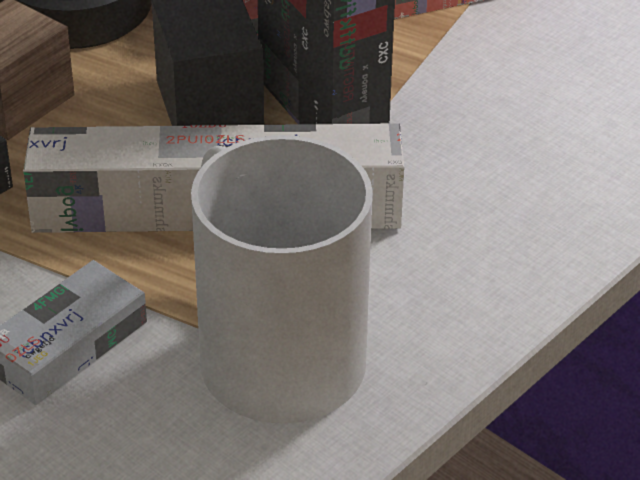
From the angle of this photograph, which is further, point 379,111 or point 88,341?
point 379,111

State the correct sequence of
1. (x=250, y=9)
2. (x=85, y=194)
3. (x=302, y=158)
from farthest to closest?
1. (x=250, y=9)
2. (x=85, y=194)
3. (x=302, y=158)

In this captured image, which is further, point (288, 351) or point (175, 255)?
point (175, 255)

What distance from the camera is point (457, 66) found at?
1068 millimetres

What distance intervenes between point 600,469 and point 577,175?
908 millimetres

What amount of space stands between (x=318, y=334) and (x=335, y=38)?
0.194 m

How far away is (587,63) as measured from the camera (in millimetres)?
1072

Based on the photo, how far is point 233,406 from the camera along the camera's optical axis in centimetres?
85.5

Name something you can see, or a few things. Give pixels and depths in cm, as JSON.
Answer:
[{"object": "mug", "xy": [284, 299], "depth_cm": 79.6}, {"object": "block", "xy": [208, 62], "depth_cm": 97.4}]

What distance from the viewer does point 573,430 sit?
6.044 feet

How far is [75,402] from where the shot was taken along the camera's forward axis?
0.861 metres

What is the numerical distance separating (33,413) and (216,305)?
0.370 feet

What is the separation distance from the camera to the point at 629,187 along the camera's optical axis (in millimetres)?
985

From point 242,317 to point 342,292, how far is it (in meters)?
0.047

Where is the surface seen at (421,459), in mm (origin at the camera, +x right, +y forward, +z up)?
(49, 844, -105)

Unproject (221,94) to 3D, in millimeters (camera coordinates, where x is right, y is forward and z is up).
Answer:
(-55, 991, 82)

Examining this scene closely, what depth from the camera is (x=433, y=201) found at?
975 millimetres

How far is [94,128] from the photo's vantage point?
946 millimetres
